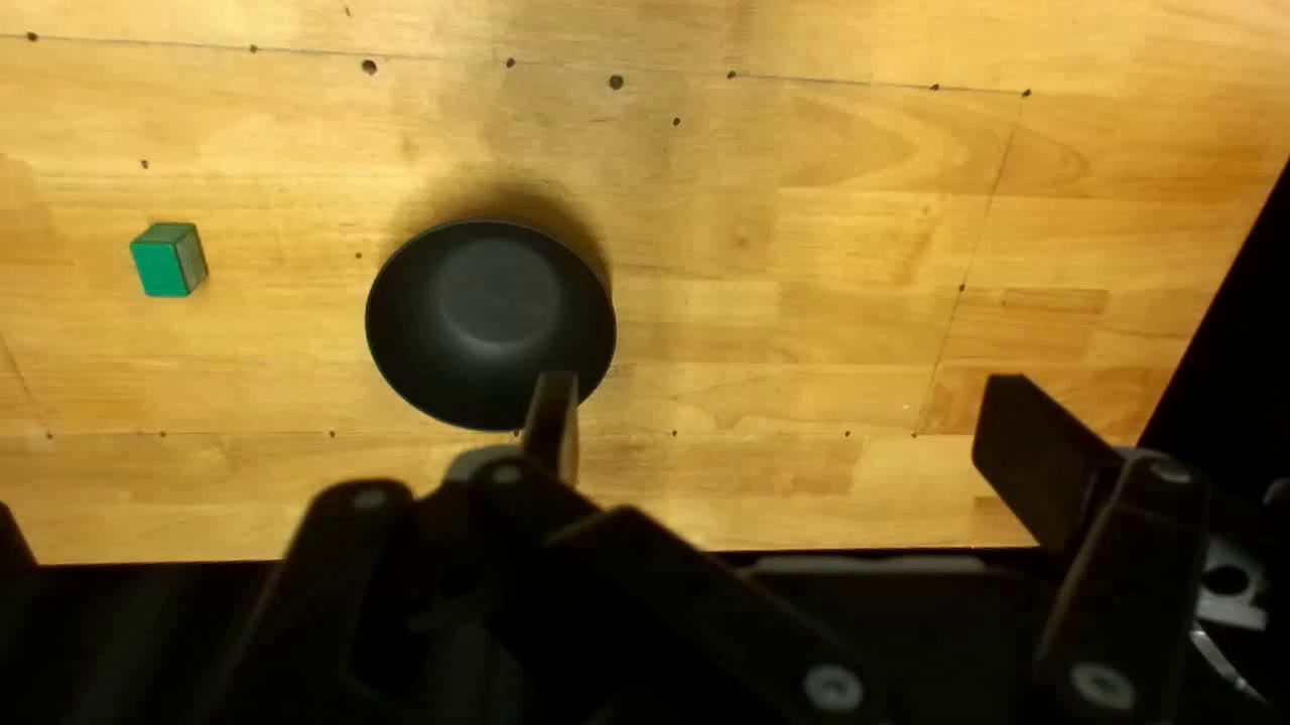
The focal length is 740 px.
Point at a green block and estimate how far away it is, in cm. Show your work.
Location: (167, 260)
Edges: (159, 223), (178, 297)
Apparent size = sqrt((178 - 159)^2 + (297 - 223)^2) = 76 px
Real size: about 4.7 cm
Depth = focal length * real size / apparent size = 740 * 4.7 / 76 = 45.8 cm
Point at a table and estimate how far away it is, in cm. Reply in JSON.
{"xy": [767, 262], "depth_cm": 52.1}
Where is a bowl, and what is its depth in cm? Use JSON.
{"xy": [483, 321], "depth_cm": 51.7}
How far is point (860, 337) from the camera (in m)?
0.558
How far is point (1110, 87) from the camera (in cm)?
47.7
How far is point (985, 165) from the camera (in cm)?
49.7
